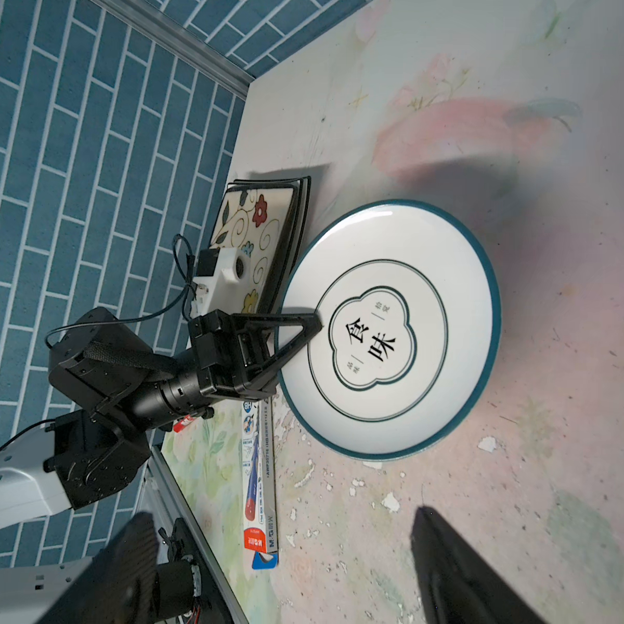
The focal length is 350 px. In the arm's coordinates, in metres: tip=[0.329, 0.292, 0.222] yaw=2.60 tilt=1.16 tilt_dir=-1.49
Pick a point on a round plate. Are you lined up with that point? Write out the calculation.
Round plate: at (386, 380)
Where the gripper would land, going straight down: (552, 497)
Gap right in the picture ~ -0.067 m
Gap up in the picture ~ 0.071 m
Picture right, in the arm's axes = (cos(yaw), sin(yaw)) = (cos(2.60), sin(2.60)) = (-0.857, 0.516)
Picture up, in the arm's axes = (-sin(yaw), cos(yaw)) = (-0.516, -0.857)
Move = gap right * picture right + gap up * picture up = -0.067 * (-0.857, 0.516) + 0.071 * (-0.516, -0.857) = (0.021, -0.095) m
New position = tip + move = (0.329, 0.292) + (0.021, -0.095) = (0.350, 0.197) m
Distance to move = sqrt(0.021**2 + (-0.095)**2) = 0.097 m
Lined up (within 0.02 m)? 0.097 >= 0.02, so no
